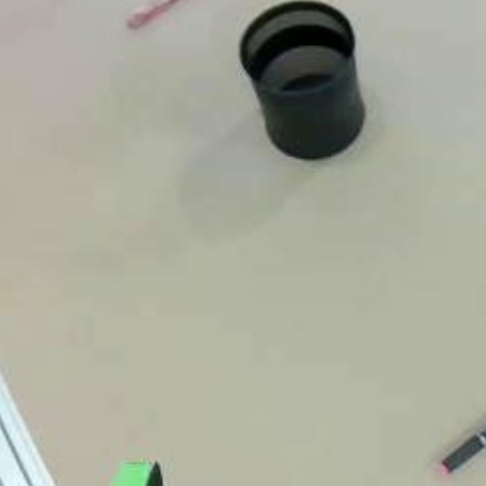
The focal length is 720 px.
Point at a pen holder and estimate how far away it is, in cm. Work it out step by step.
Position in the image: (300, 44)
Endpoints: (291, 2), (312, 157)
Size in the image = √((312 - 291)² + (157 - 2)²) = 156 px
True size ≈ 12.1 cm
Depth = focal length · true size / size in the image = 720 · 12.1 / 156 = 55.8 cm
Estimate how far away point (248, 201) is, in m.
0.56
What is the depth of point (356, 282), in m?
0.53
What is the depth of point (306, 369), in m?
0.52
